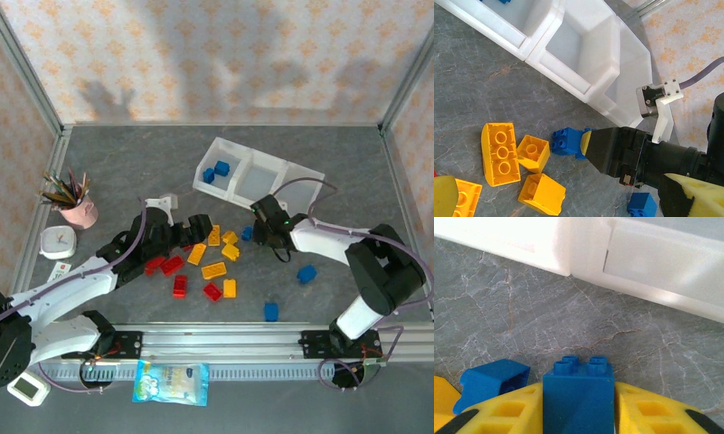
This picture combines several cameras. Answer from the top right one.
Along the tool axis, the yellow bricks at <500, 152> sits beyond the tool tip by 10.7 cm.
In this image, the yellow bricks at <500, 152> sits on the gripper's left.
